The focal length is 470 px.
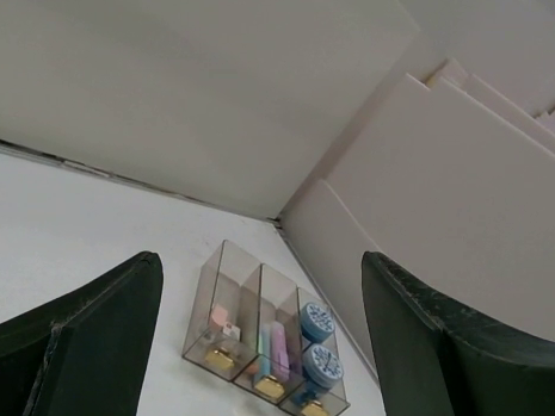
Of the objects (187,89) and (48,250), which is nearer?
(48,250)

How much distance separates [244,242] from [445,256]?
0.400 metres

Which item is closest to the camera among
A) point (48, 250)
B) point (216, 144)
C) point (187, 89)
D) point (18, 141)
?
point (48, 250)

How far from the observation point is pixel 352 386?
808mm

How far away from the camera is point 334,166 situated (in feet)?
3.707

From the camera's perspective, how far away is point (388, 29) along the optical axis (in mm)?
947

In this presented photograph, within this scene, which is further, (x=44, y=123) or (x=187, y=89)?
(x=187, y=89)

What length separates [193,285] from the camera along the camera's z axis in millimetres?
735

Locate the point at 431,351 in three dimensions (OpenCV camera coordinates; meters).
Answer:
(0.027, 0.025, 0.081)

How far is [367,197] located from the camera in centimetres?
105.3

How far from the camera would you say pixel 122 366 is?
4.37 inches

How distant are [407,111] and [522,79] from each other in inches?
20.23

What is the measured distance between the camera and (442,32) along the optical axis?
1025 mm

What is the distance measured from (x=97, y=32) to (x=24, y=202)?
26.1 cm

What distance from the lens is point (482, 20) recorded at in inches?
41.82

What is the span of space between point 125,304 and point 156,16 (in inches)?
26.45

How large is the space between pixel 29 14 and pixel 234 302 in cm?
50.8

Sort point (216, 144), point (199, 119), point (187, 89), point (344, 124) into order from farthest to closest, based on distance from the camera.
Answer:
1. point (344, 124)
2. point (216, 144)
3. point (199, 119)
4. point (187, 89)

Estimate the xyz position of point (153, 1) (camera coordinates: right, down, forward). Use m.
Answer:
(-0.181, -0.301, 0.677)

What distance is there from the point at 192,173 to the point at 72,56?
0.334 meters

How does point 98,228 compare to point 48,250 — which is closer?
point 48,250

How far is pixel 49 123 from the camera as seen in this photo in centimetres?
72.4

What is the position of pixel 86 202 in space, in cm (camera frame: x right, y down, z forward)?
(-29.4, -0.9, 71.8)
